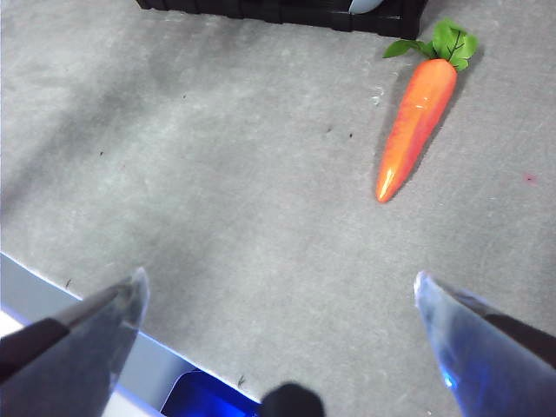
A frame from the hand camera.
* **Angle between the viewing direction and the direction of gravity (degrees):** 29
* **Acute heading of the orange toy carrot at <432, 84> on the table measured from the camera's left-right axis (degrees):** 58
